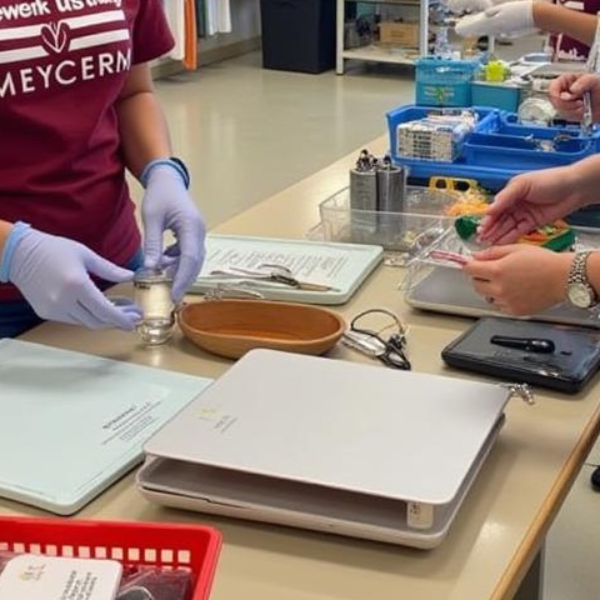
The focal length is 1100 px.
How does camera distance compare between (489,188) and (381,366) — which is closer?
(381,366)

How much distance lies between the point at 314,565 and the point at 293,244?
2.78 ft

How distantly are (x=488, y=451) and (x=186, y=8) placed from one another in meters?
6.41

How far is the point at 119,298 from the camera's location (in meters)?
1.63

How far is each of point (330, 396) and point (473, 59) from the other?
1.42 meters

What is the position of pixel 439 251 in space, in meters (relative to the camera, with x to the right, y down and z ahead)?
(0.21, -0.07, 1.67)

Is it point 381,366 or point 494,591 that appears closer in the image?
point 494,591

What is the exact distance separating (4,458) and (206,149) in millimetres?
4572

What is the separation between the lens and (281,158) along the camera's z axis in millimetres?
5509

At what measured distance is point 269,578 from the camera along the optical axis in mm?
1052

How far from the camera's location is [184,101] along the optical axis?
680 cm

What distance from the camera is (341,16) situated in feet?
24.3

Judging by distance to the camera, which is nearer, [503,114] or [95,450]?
[95,450]

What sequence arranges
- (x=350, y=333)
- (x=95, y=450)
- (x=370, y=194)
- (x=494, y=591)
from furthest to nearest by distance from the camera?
(x=370, y=194), (x=350, y=333), (x=95, y=450), (x=494, y=591)

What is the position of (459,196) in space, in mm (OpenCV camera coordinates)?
(287, -186, 1969)

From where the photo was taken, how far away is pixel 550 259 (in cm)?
124

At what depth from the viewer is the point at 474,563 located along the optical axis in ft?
3.49

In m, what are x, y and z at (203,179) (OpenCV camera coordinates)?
(-0.45, -0.56, 5.14)

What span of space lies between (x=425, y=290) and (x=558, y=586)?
105 cm

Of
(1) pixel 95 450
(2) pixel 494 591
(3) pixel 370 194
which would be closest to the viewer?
(2) pixel 494 591

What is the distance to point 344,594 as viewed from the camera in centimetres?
103

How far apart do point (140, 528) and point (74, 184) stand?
730 millimetres

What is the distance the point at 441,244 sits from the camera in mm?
1780
